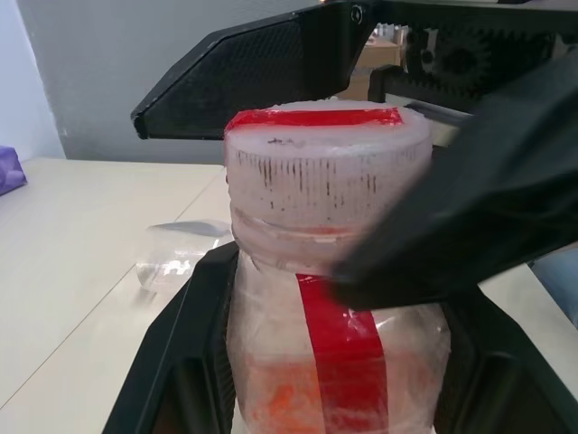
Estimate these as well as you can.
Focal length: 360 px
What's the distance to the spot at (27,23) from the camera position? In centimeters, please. 66.4
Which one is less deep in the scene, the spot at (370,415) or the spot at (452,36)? spot at (370,415)
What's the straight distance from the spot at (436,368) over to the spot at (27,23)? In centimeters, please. 88.7
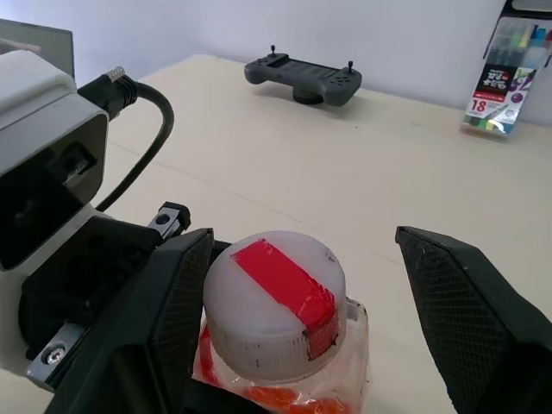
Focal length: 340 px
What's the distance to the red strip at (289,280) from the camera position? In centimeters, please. 9.1
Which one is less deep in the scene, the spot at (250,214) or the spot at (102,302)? spot at (102,302)
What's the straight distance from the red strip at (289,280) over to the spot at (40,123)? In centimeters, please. 8.0
